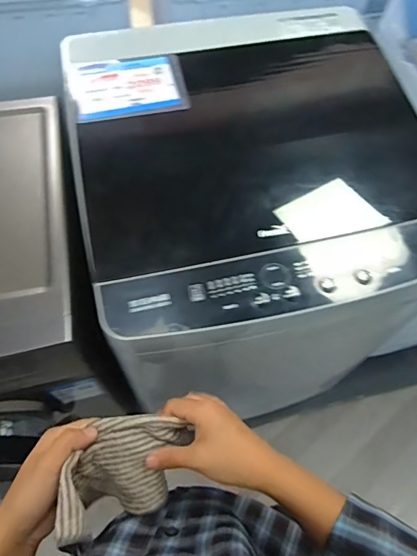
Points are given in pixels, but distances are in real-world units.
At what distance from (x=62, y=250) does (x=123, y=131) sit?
18.5cm

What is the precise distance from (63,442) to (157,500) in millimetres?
118

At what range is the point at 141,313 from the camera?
50.3cm

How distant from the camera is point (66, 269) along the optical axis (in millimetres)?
563

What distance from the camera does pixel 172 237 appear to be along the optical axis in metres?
0.548

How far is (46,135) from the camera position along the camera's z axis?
66.9 centimetres

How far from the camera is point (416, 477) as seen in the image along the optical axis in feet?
4.695

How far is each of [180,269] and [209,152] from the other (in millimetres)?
174

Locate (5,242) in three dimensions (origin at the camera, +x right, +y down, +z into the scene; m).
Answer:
(-0.268, -0.048, 0.569)

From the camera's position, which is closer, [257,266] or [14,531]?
[14,531]

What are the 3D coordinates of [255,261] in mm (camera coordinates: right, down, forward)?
(59, -21, 534)

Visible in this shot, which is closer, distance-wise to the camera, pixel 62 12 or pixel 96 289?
pixel 96 289

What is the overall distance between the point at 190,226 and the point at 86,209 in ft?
0.440

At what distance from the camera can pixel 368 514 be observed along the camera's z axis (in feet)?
1.253

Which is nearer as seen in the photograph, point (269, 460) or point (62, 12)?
point (269, 460)

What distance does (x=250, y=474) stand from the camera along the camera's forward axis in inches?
15.75

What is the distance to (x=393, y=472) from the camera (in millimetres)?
1451

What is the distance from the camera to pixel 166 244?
54.4 cm

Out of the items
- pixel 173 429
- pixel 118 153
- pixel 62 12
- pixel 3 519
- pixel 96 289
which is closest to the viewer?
pixel 3 519

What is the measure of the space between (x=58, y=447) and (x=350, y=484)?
51.57 inches

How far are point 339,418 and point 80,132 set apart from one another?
4.204 feet

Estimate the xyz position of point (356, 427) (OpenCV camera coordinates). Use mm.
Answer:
(502, 505, 1477)

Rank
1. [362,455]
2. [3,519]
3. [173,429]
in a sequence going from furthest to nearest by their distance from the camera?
[362,455] → [173,429] → [3,519]
